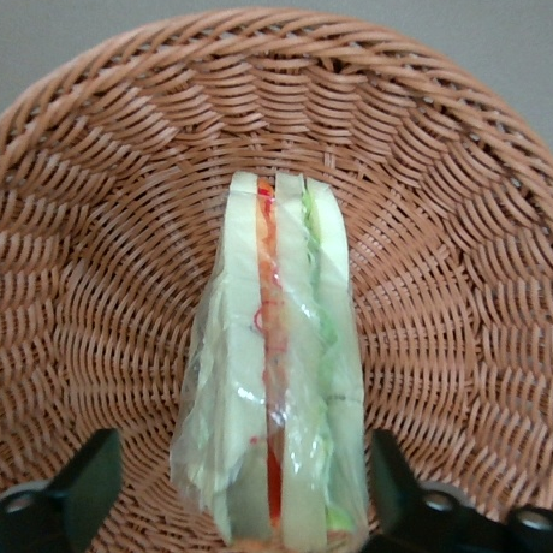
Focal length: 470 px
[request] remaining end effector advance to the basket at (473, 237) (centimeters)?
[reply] 6.5cm
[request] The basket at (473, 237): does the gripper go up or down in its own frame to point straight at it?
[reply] up
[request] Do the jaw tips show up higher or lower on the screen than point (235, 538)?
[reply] higher
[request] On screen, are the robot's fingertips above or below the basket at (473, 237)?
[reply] below
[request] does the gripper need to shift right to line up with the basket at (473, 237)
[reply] yes
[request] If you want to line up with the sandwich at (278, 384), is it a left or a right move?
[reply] right
